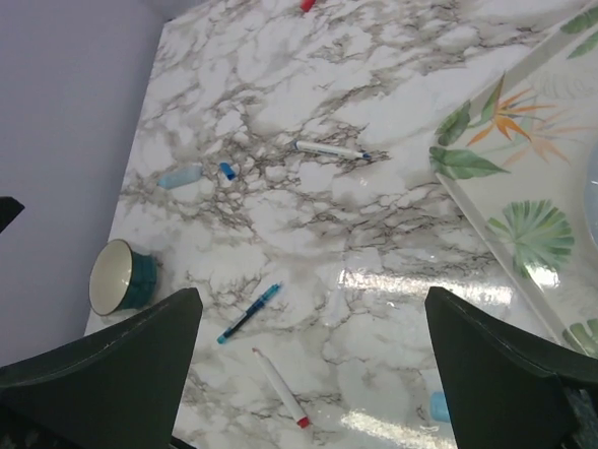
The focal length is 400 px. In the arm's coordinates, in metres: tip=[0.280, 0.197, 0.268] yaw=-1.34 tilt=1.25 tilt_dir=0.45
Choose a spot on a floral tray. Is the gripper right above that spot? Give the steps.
Floral tray: at (511, 152)
Going straight down, the gripper lands at: (479, 340)
Error right in the picture ≈ 0.051 m
Error up in the picture ≈ 0.165 m
Picture right, in the arm's axes = (cos(yaw), sin(yaw)) = (cos(-1.34), sin(-1.34)) = (0.229, -0.973)
Picture up, in the arm's axes = (-sin(yaw), cos(yaw)) = (0.973, 0.229)
Move = error right * picture right + error up * picture up = 0.051 * (0.229, -0.973) + 0.165 * (0.973, 0.229) = (0.172, -0.012) m
Target = tip + move = (0.280, 0.197) + (0.172, -0.012) = (0.452, 0.185) m
Length of the move = sqrt(0.172^2 + (-0.012)^2) = 0.172 m
Lined up (within 0.02 m)? 0.172 >= 0.02, so no
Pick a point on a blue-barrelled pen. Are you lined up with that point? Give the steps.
Blue-barrelled pen: at (271, 292)
Going straight down, the gripper lands at: (479, 340)
Error right in the picture ≈ -0.234 m
Error up in the picture ≈ 0.069 m
Picture right, in the arm's axes = (cos(yaw), sin(yaw)) = (cos(-1.34), sin(-1.34)) = (0.229, -0.973)
Picture up, in the arm's axes = (-sin(yaw), cos(yaw)) = (0.973, 0.229)
Move = error right * picture right + error up * picture up = -0.234 * (0.229, -0.973) + 0.069 * (0.973, 0.229) = (0.014, 0.243) m
Target = tip + move = (0.280, 0.197) + (0.014, 0.243) = (0.294, 0.440) m
Length of the move = sqrt(0.014^2 + 0.243^2) = 0.243 m
Lined up (within 0.02 m)? 0.243 >= 0.02, so no
